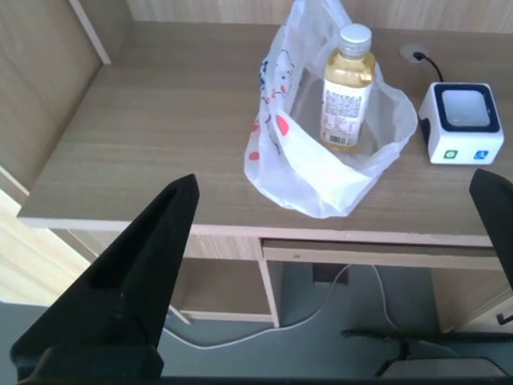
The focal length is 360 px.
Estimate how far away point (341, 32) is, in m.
0.403
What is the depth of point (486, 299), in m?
0.804
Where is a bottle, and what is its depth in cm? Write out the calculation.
Pixel: (351, 65)
Endpoints: (324, 82), (369, 93)
Size in pixels = sqrt((369 - 324)^2 + (93 - 82)^2) = 46 px
Physical size ≈ 5.7 cm
Distance = focal length * physical size / size in pixels = 360 * 5.7 / 46 = 44.6 cm
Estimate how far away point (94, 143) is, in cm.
53.8
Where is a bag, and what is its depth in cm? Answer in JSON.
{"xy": [317, 182], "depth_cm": 43.0}
